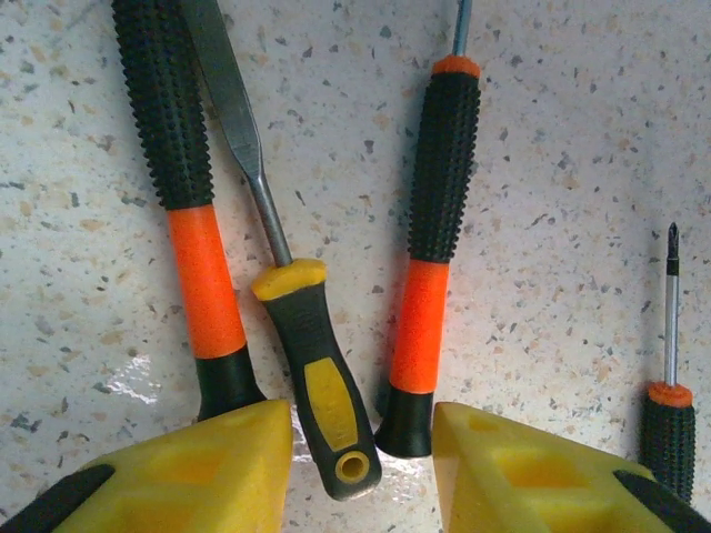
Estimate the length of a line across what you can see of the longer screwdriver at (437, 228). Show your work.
Physical size ≈ 1.2 cm
Edge pixels: (410, 225), (459, 232)
Apparent size = √((459 - 410)² + (232 - 225)²) = 49 px
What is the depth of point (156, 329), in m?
0.10
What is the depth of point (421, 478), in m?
0.12
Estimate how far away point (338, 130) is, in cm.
10.2
